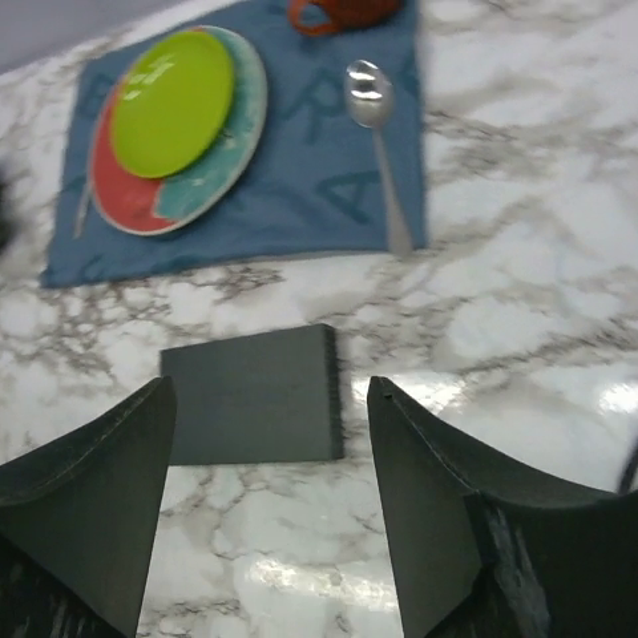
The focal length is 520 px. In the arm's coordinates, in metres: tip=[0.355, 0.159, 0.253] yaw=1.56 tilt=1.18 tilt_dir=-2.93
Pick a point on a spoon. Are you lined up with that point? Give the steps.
Spoon: pixel (368, 85)
Going straight down, the gripper lands at: (450, 426)
Error right in the image ≈ -0.037 m
Error up in the image ≈ 0.271 m
Image right, in the arm's axes = (cos(yaw), sin(yaw)) = (cos(1.56), sin(1.56)) = (0.011, 1.000)
Image up, in the arm's axes = (-sin(yaw), cos(yaw)) = (-1.000, 0.011)
Move = error right × image right + error up × image up = -0.037 × (0.011, 1.000) + 0.271 × (-1.000, 0.011) = (-0.271, -0.034) m
Target = tip + move = (0.355, 0.159) + (-0.271, -0.034) = (0.084, 0.125) m
Distance to move = √((-0.271)² + (-0.034)²) = 0.273 m
Lined up (within 0.02 m)? 0.273 ≥ 0.02, so no
